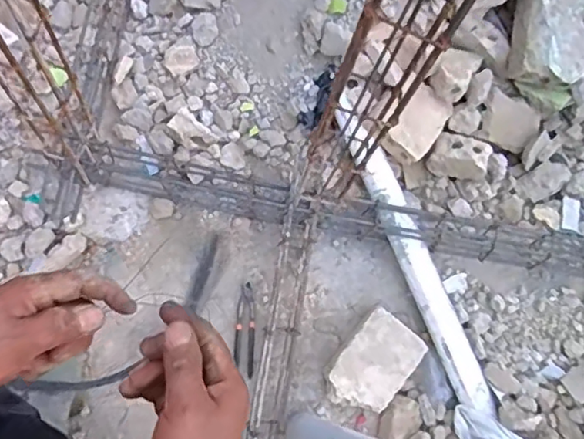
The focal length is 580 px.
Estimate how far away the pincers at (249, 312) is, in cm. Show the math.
Opposite edges: (250, 282), (247, 376)
Physical size ~ 21.9 cm
Apparent size = sqrt((250 - 247)**2 + (376 - 282)**2) = 94 px
Depth = focal length * physical size / apparent size = 580 * 21.9 / 94 = 135.1 cm
